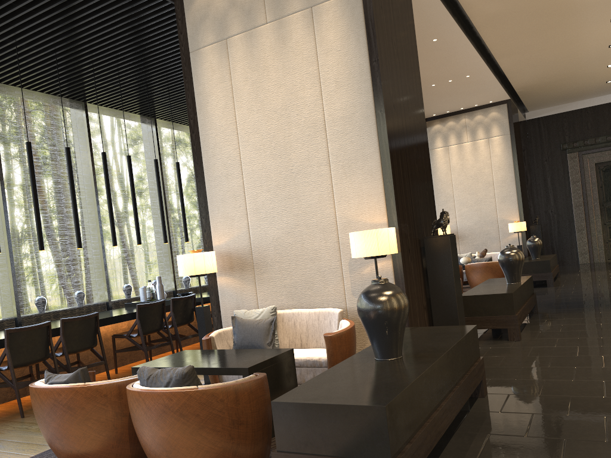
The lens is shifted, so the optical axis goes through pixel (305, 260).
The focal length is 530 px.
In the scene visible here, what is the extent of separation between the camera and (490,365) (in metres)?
4.73

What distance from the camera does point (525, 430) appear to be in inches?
123

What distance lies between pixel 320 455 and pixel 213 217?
137 inches

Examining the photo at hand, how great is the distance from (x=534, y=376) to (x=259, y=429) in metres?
2.49

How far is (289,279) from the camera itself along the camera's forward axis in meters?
5.05

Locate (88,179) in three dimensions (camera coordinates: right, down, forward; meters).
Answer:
(-3.42, -1.28, 8.32)

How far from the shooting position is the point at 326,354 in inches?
171

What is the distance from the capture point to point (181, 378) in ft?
8.77

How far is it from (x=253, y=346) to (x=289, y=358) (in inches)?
35.6

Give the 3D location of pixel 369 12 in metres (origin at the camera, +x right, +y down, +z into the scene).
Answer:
(0.54, -2.10, 4.47)

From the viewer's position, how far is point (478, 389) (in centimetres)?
383

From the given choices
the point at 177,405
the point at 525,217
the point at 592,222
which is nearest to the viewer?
the point at 177,405

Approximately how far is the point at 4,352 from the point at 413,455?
4.10 metres

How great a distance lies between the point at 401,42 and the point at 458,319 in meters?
2.68

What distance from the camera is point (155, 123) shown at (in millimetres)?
9573

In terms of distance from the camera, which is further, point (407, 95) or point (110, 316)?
point (110, 316)

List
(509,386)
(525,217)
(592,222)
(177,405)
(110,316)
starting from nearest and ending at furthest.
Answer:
(177,405) < (509,386) < (110,316) < (525,217) < (592,222)

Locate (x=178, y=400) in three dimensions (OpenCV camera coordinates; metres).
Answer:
(-0.63, 0.70, 2.62)

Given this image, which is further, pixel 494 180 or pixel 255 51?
pixel 494 180

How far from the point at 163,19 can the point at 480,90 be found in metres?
7.57

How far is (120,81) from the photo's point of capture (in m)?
7.56

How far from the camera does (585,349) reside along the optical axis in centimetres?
490

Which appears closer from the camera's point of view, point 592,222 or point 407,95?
point 407,95
